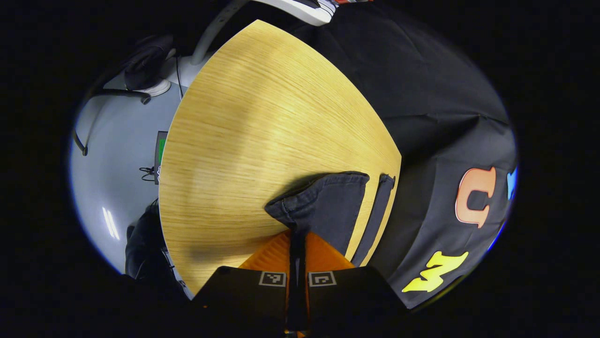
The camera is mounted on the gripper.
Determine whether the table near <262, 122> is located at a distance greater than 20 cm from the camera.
no
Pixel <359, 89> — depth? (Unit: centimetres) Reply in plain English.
Pixel <359, 89> sits about 57.9 cm away.
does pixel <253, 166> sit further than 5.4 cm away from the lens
yes
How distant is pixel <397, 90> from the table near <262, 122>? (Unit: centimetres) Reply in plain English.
~70.7 cm
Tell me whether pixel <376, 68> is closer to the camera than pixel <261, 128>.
no
